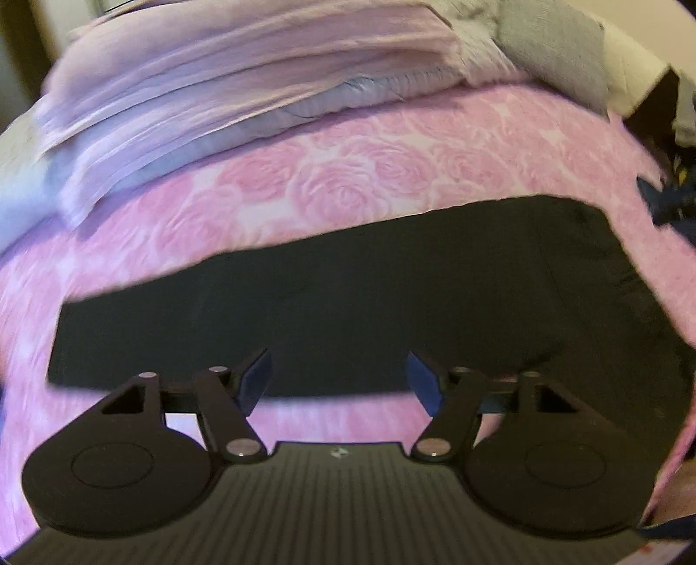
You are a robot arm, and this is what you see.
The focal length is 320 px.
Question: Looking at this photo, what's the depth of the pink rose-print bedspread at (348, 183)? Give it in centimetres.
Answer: 44.5

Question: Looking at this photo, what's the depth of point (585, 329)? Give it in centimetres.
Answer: 28.1

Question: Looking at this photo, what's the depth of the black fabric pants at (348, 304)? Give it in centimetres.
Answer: 34.1

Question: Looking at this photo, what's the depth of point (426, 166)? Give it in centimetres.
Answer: 46.5

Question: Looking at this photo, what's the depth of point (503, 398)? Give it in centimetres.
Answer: 8.2

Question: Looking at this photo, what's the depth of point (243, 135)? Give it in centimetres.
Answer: 48.4

